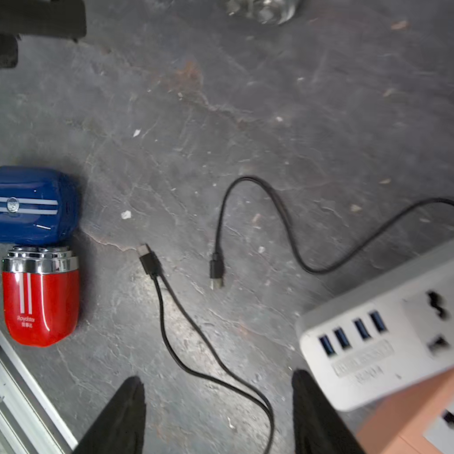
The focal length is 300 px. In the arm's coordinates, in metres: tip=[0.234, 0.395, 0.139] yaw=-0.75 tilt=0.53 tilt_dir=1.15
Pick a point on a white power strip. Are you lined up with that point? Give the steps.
White power strip: pixel (440, 307)
Spot straight below the gripper: (247, 315)
Offset right in the image ~ 0.108 m
Offset up in the image ~ 0.017 m
Image right, in the arm's axes = (cos(yaw), sin(yaw)) = (cos(-0.75), sin(-0.75)) = (0.732, -0.682)
Image up, in the arm's axes = (-sin(yaw), cos(yaw)) = (0.682, 0.732)
Move = offset right * image right + offset up * image up = 0.108 * (0.732, -0.682) + 0.017 * (0.682, 0.732) = (0.091, -0.061) m
New position = tip + move = (0.234, 0.395) + (0.091, -0.061) = (0.325, 0.334) m
Length of the move = sqrt(0.091**2 + (-0.061)**2) = 0.110 m
Lined up (within 0.02 m)? 0.110 >= 0.02, so no
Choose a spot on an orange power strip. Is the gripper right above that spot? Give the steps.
Orange power strip: pixel (449, 435)
Spot straight below the gripper: (247, 315)
Offset right in the image ~ 0.114 m
Offset up in the image ~ -0.049 m
Image right, in the arm's axes = (cos(yaw), sin(yaw)) = (cos(-0.75), sin(-0.75)) = (0.732, -0.682)
Image up, in the arm's axes = (-sin(yaw), cos(yaw)) = (0.682, 0.732)
Move = offset right * image right + offset up * image up = 0.114 * (0.732, -0.682) + (-0.049) * (0.682, 0.732) = (0.050, -0.114) m
New position = tip + move = (0.234, 0.395) + (0.050, -0.114) = (0.284, 0.281) m
Length of the move = sqrt(0.050**2 + (-0.114)**2) = 0.124 m
Lined up (within 0.02 m)? 0.124 >= 0.02, so no
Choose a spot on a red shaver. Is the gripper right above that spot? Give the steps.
Red shaver: pixel (40, 307)
Spot straight below the gripper: (247, 315)
Offset right in the image ~ -0.145 m
Offset up in the image ~ 0.004 m
Image right, in the arm's axes = (cos(yaw), sin(yaw)) = (cos(-0.75), sin(-0.75)) = (0.732, -0.682)
Image up, in the arm's axes = (-sin(yaw), cos(yaw)) = (0.682, 0.732)
Move = offset right * image right + offset up * image up = -0.145 * (0.732, -0.682) + 0.004 * (0.682, 0.732) = (-0.103, 0.102) m
New position = tip + move = (0.234, 0.395) + (-0.103, 0.102) = (0.131, 0.497) m
Length of the move = sqrt((-0.103)**2 + 0.102**2) = 0.145 m
Lined up (within 0.02 m)? 0.145 >= 0.02, so no
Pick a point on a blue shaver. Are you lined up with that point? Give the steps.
Blue shaver: pixel (29, 203)
Spot straight below the gripper: (247, 315)
Offset right in the image ~ -0.152 m
Offset up in the image ~ 0.073 m
Image right, in the arm's axes = (cos(yaw), sin(yaw)) = (cos(-0.75), sin(-0.75)) = (0.732, -0.682)
Image up, in the arm's axes = (-sin(yaw), cos(yaw)) = (0.682, 0.732)
Move = offset right * image right + offset up * image up = -0.152 * (0.732, -0.682) + 0.073 * (0.682, 0.732) = (-0.061, 0.157) m
New position = tip + move = (0.234, 0.395) + (-0.061, 0.157) = (0.173, 0.552) m
Length of the move = sqrt((-0.061)**2 + 0.157**2) = 0.168 m
Lined up (within 0.02 m)? 0.168 >= 0.02, so no
